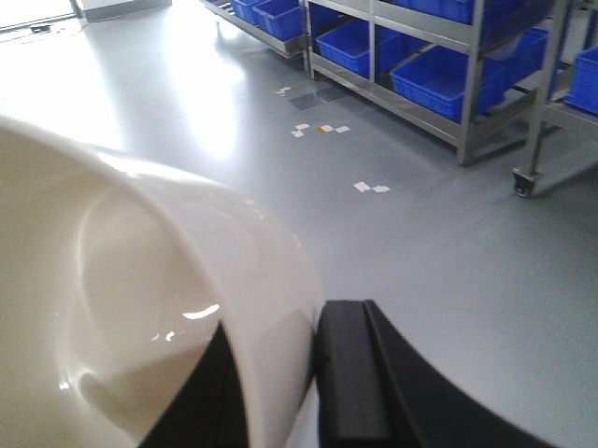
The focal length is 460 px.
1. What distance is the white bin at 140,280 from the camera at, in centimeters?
17cm
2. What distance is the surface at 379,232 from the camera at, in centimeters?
171cm
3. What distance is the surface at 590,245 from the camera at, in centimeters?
152cm
